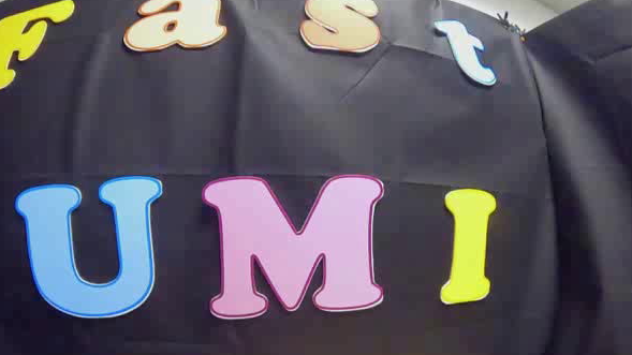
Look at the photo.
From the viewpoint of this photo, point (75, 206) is 58.5 centimeters away.
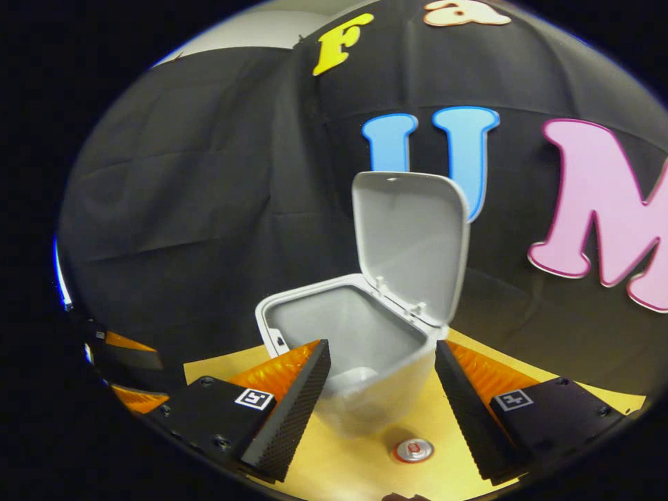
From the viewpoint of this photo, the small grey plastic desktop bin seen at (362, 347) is 46.0 centimeters away.
